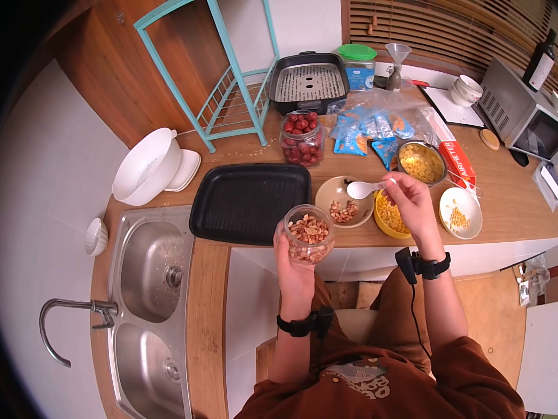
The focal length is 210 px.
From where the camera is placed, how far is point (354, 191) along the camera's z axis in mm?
442

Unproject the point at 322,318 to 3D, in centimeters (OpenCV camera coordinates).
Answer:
(7.8, 20.5, 36.3)

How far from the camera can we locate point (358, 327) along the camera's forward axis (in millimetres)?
619

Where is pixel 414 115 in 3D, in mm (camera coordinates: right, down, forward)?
(392, -297, 508)

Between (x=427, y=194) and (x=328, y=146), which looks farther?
(x=328, y=146)

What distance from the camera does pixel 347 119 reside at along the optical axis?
58.9 centimetres

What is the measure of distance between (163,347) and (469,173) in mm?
1196

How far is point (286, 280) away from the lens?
1.164ft

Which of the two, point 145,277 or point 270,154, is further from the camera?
point 145,277

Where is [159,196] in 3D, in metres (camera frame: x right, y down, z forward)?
(-0.422, -0.051, 0.671)

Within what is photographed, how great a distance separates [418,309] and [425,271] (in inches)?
5.10

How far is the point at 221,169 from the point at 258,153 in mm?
119

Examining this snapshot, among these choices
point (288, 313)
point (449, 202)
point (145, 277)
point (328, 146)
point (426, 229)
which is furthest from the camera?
point (145, 277)

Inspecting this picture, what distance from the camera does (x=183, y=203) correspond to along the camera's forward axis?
0.62 m

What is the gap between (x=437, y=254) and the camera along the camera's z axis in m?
0.27

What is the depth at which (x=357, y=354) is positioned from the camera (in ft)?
1.46

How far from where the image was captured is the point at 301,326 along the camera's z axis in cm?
35.8

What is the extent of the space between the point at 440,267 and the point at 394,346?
1.174 feet

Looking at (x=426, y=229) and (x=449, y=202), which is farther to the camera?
(x=449, y=202)

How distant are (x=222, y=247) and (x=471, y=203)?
694 millimetres

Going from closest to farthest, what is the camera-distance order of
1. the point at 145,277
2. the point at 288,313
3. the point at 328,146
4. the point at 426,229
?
the point at 426,229 < the point at 288,313 < the point at 328,146 < the point at 145,277

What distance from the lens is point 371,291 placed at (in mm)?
1049

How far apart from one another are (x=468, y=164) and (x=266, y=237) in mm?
613
